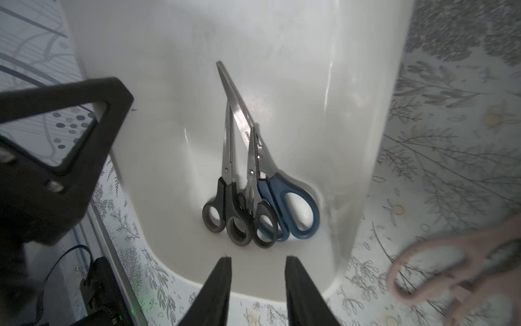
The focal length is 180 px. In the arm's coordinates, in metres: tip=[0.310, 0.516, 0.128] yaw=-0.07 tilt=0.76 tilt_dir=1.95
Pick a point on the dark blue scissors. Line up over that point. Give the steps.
Dark blue scissors: at (273, 186)
Where the gripper would land: (295, 238)
Offset right in the image ≈ -0.013 m
Offset up in the image ≈ 0.046 m
Image right, in the arm's axes = (cos(yaw), sin(yaw)) = (cos(-0.07), sin(-0.07)) = (0.998, -0.070)
Image up, in the arm's axes = (-sin(yaw), cos(yaw)) = (0.070, 0.998)
Move = offset right × image right + offset up × image up = -0.013 × (0.998, -0.070) + 0.046 × (0.070, 0.998) = (-0.010, 0.047) m
Goal = tip + move = (0.310, 0.516) + (-0.010, 0.047) = (0.300, 0.563) m
Length of the move = √((-0.010)² + 0.047²) = 0.048 m
Lined up to begin with (within 0.02 m)? 0.048 ≥ 0.02, so no
